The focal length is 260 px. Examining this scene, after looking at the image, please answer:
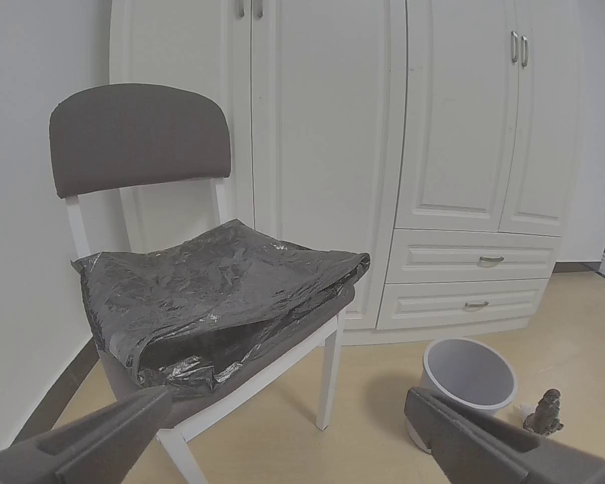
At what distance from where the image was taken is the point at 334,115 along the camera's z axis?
0.63 metres

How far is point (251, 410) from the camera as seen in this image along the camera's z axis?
2.073 ft

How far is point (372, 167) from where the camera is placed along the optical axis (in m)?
0.68

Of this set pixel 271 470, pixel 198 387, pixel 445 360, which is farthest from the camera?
pixel 445 360

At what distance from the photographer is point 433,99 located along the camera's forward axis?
627 mm

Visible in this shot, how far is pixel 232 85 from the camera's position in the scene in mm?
589

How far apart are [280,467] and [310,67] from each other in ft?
3.19

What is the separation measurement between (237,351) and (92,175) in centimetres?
41.0

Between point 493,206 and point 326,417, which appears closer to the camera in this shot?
point 326,417

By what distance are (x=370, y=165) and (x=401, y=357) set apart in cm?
65.9

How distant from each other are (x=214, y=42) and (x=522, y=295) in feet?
4.52

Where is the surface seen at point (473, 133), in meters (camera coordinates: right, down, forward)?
(0.503, -0.324, 0.662)

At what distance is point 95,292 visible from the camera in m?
0.31

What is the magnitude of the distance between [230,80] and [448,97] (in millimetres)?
585

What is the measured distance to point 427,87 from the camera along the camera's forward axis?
61.5 centimetres

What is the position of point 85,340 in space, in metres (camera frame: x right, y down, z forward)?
(-0.761, 0.336, 0.693)

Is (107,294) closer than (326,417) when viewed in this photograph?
Yes

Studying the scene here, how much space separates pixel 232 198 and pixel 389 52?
57.2 centimetres

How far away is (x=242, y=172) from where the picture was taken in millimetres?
666

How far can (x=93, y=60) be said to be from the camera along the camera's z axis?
49.2 cm

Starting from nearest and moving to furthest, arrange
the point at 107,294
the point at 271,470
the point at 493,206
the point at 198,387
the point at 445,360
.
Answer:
the point at 198,387 → the point at 107,294 → the point at 271,470 → the point at 445,360 → the point at 493,206

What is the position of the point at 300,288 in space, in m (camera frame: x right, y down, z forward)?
(-0.002, 0.060, 0.334)
